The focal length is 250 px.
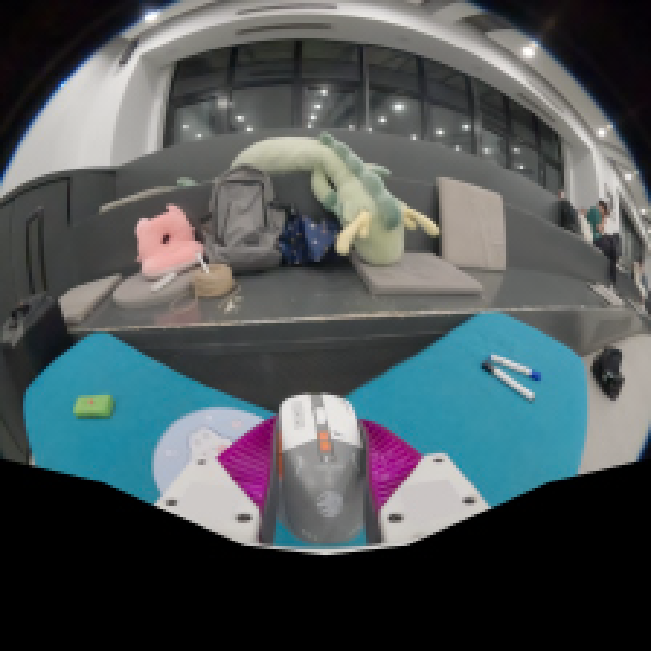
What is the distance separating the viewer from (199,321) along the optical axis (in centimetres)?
63.9

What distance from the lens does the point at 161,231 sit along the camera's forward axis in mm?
881

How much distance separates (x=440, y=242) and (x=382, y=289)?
61.6 centimetres

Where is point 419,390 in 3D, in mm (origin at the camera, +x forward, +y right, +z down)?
(416, 165, 116)

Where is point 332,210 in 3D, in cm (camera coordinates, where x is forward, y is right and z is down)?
(98.9, 2.9, -47.5)

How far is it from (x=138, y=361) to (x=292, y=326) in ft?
1.322

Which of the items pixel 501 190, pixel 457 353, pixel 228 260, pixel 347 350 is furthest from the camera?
pixel 501 190

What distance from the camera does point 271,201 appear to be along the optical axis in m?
0.909

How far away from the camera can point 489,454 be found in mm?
277

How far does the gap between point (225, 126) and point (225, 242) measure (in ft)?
6.762

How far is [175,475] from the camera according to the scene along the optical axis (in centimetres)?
24.6

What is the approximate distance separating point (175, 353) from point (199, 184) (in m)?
0.786

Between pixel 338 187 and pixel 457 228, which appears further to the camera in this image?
pixel 457 228

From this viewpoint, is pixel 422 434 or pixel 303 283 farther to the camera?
pixel 303 283

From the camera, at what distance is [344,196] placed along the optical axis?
86.1 centimetres

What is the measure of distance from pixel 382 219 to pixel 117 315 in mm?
978

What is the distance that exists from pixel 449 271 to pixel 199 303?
0.951 metres

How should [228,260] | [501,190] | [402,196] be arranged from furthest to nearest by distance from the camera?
[501,190]
[402,196]
[228,260]

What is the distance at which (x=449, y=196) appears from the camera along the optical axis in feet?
3.423

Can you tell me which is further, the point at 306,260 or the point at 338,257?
the point at 338,257

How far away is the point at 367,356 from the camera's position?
2.390ft

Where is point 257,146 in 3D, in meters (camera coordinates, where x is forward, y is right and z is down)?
(1.010, -0.344, -0.892)

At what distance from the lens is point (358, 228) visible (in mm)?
789
